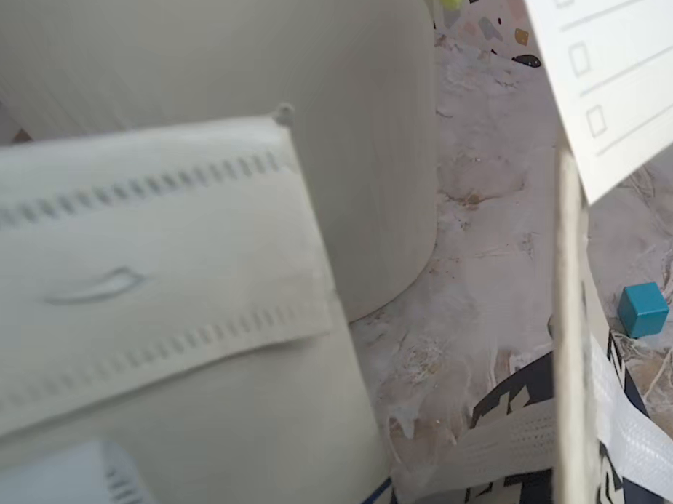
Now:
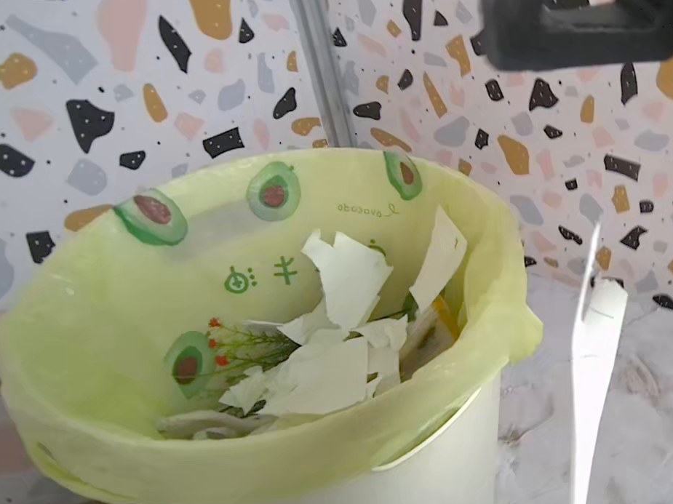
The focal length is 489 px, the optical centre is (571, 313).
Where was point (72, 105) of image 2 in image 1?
out of view
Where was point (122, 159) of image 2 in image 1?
out of view
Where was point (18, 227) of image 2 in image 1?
out of view
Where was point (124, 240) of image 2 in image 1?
out of view
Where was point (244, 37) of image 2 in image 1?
out of view
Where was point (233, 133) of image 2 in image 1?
out of view
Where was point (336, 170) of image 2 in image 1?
out of view
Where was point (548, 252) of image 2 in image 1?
hidden
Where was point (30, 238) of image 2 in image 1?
out of view
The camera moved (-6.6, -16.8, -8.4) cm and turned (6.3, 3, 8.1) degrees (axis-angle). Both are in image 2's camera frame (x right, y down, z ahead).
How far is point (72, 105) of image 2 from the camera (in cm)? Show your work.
In image 1: out of view, so can't triangulate
Estimated depth ≈ 44.7 cm
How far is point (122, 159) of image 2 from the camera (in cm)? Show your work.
In image 1: out of view, so can't triangulate
Estimated depth ≈ 49.7 cm
